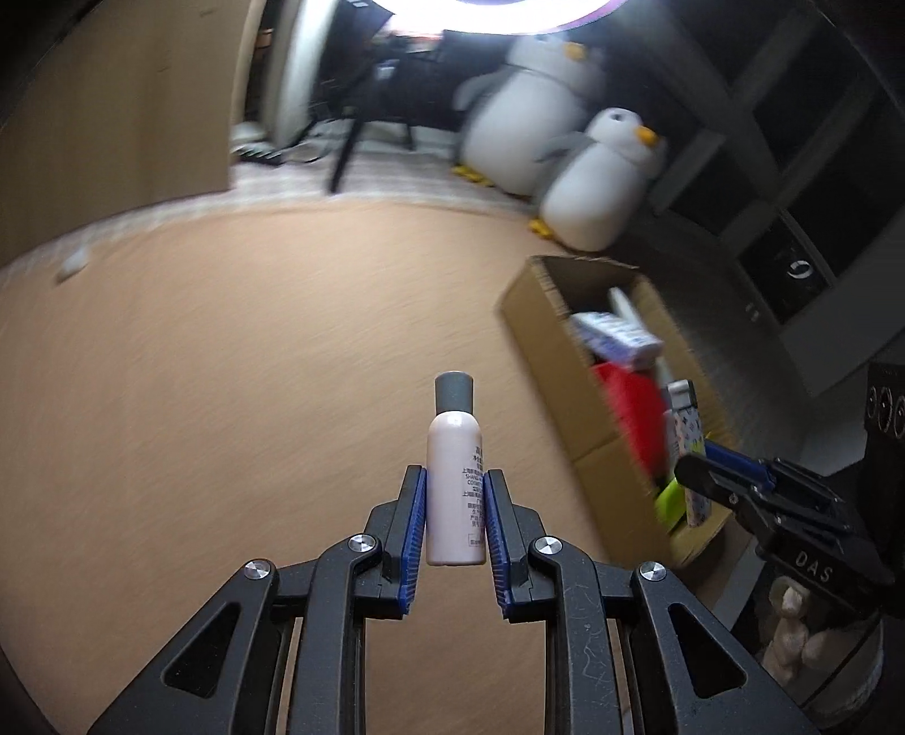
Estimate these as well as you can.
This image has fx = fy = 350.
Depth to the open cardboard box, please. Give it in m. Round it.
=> about 0.23 m
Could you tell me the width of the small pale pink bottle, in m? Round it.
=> about 0.02 m
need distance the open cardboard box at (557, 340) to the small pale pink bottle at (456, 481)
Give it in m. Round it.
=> about 0.16 m
